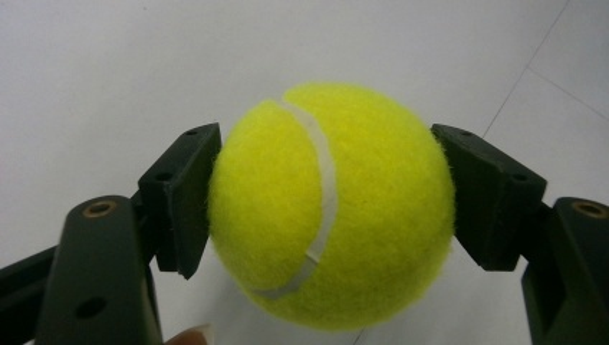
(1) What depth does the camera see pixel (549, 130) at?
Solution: 168 mm.
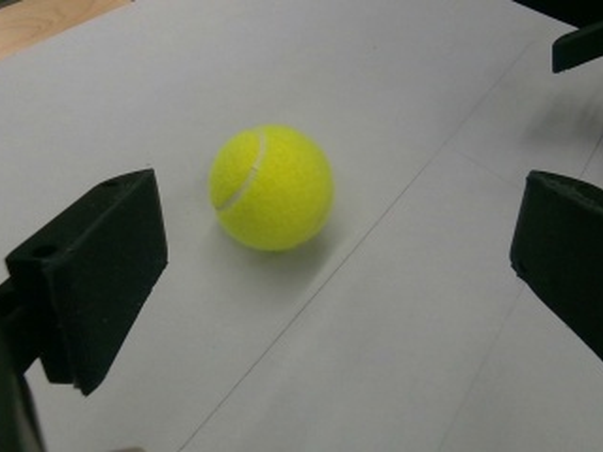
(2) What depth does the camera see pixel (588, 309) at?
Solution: 74 mm.
